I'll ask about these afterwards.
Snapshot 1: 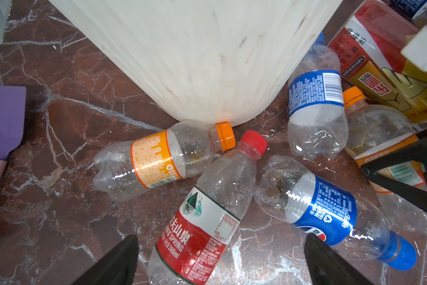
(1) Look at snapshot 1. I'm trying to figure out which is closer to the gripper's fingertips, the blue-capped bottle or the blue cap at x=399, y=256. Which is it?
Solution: The blue-capped bottle
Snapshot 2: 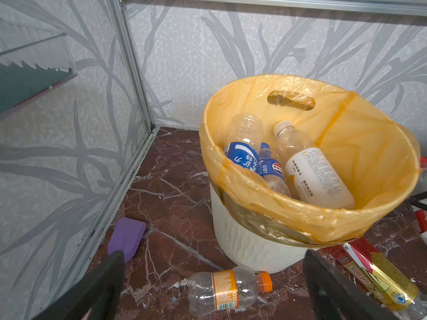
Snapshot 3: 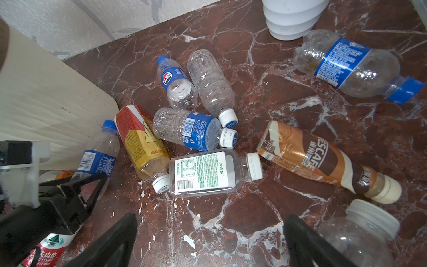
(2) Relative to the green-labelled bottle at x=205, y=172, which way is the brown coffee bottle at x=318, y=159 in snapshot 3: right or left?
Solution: Right
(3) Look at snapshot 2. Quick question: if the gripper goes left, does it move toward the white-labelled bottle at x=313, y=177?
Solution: No
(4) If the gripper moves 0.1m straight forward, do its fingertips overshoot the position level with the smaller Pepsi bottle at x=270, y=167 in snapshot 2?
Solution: No
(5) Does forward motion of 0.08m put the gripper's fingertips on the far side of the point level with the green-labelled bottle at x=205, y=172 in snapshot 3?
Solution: No
